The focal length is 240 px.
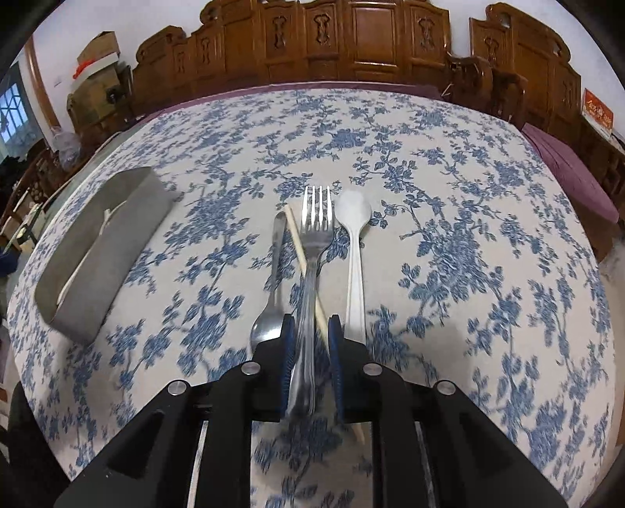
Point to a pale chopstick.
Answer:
[295,242]

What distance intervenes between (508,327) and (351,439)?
5.29 inches

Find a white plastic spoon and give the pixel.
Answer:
(354, 219)

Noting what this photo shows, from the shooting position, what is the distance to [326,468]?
0.099 m

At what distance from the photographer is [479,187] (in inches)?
8.36

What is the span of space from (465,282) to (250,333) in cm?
16.1

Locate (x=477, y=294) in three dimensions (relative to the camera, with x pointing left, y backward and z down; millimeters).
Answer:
(-124, -148, 23)

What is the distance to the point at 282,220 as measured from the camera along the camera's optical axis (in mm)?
209

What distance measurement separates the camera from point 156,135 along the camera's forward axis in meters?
0.455

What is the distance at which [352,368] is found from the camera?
81 mm

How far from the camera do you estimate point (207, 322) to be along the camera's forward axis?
0.160 m

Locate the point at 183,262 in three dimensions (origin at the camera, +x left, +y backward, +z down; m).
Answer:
(0.114, -0.195, -0.001)

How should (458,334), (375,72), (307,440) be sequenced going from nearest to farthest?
(307,440) → (458,334) → (375,72)

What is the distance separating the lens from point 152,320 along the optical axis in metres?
0.165

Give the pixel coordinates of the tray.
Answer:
(98, 266)

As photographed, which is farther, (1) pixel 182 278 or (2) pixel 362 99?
(2) pixel 362 99

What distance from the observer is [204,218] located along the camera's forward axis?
0.738 ft

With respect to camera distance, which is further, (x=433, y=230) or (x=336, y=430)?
(x=433, y=230)

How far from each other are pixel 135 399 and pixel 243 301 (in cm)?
12.4

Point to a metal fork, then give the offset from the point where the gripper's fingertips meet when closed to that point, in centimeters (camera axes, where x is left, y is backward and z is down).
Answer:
(316, 235), offset (-0.4, -6.4, -6.0)

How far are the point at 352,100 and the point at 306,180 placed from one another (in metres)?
0.289

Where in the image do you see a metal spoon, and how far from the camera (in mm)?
[270, 321], 148 mm
